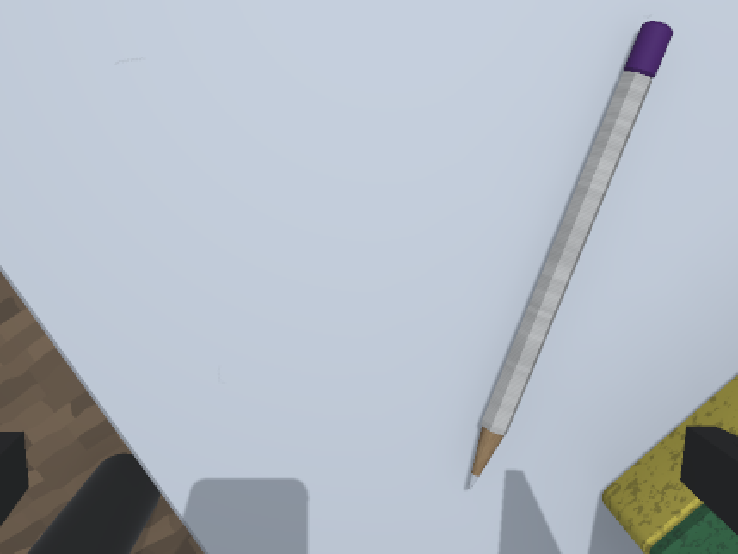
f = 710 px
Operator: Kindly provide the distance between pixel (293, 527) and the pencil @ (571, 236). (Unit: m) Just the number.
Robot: 0.116
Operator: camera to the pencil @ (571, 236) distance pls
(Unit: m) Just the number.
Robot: 0.193
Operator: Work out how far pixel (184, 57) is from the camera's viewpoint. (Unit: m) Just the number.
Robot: 0.189
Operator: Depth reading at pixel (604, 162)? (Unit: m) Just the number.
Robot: 0.191
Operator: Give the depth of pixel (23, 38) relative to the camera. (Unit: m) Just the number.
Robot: 0.186
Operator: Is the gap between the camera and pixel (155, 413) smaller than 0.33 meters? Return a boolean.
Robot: True
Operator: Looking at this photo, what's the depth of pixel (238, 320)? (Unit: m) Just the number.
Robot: 0.200
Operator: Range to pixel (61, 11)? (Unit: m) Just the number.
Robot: 0.186
